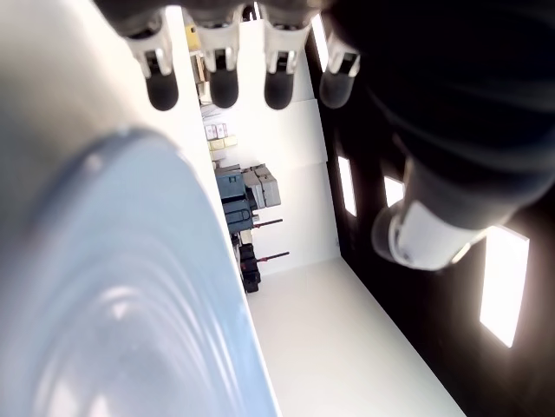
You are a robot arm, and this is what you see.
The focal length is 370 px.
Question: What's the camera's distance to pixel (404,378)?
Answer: Around 2.59 metres

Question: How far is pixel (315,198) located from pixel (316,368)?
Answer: Around 2.12 metres

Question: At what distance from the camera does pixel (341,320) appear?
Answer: Around 3.40 metres

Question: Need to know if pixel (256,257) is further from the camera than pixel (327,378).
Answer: Yes

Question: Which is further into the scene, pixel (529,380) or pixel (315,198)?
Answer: Pixel (315,198)

